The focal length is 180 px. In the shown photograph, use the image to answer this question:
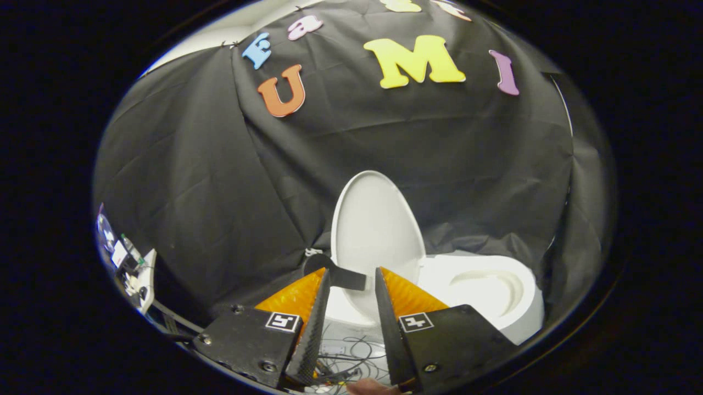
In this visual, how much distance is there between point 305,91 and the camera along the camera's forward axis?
82.2 cm

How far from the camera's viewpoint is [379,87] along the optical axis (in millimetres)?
688

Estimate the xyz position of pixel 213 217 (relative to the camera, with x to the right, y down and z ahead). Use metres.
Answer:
(-0.943, 0.132, 0.872)

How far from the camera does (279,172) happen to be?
4.159 feet

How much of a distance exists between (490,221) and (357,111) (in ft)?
3.656

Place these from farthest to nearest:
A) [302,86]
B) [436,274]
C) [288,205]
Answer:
1. [288,205]
2. [302,86]
3. [436,274]

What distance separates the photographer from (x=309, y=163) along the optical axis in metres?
1.153

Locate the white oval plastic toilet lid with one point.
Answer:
(375,227)

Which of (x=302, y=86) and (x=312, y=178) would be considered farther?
(x=312, y=178)

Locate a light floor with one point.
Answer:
(352,337)

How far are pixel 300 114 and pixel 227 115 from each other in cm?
61.4

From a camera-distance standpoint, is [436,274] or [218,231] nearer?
[436,274]

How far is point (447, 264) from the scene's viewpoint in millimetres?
489

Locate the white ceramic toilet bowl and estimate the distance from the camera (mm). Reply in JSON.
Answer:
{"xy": [489, 291], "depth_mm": 335}

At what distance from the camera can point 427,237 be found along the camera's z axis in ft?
3.895

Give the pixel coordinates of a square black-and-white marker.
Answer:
(283, 321)

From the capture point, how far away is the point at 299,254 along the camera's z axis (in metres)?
1.318

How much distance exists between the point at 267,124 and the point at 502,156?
1493mm

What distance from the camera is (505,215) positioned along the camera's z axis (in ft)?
2.698

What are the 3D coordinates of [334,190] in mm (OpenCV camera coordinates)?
(-150, -75, 1219)

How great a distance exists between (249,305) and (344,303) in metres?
0.951
